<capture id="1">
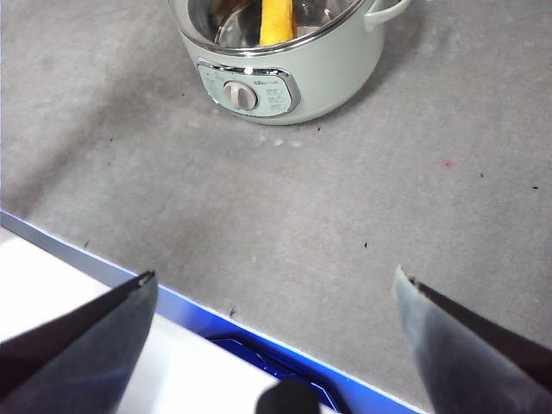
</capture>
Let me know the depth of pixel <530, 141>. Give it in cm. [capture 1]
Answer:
43.0 cm
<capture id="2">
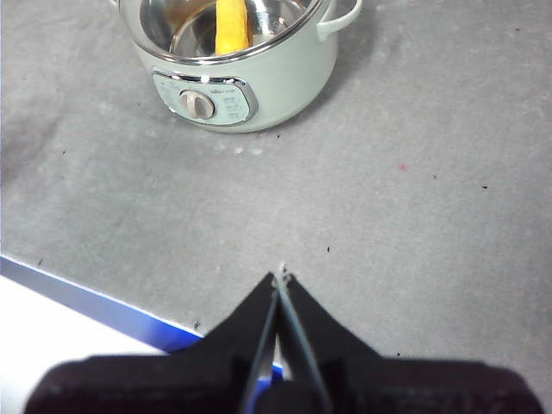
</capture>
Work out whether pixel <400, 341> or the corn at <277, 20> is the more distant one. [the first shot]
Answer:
The corn at <277, 20>
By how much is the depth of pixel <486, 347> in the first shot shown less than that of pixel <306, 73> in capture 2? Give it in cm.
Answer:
35.2 cm
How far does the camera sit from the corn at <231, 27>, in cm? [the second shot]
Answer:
47.5 cm
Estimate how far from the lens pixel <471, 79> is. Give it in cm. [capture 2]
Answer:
49.1 cm
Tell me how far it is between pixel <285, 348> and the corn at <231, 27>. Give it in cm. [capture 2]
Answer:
45.1 cm
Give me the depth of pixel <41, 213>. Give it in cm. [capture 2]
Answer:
49.5 cm
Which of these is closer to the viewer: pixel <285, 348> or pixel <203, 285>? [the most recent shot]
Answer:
Pixel <285, 348>
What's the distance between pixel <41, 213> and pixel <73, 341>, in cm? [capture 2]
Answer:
17.4 cm
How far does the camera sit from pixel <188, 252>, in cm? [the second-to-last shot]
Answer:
45.7 cm
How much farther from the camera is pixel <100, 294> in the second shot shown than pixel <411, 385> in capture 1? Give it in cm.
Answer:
8.6 cm
